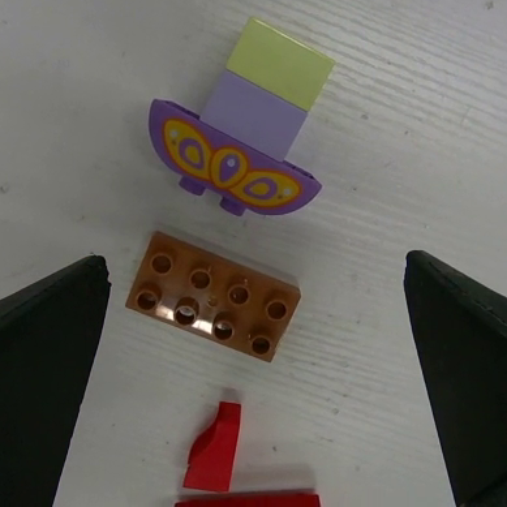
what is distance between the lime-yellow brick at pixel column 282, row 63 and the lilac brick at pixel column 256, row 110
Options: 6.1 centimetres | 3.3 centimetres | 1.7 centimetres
1.7 centimetres
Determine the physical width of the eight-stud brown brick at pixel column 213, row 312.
3.3 centimetres
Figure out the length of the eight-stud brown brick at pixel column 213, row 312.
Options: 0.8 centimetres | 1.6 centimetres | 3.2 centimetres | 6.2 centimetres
6.2 centimetres
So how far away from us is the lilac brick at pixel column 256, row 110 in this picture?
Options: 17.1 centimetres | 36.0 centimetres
17.1 centimetres
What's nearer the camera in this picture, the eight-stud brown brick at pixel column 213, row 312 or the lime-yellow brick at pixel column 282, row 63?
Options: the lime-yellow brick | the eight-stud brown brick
the lime-yellow brick
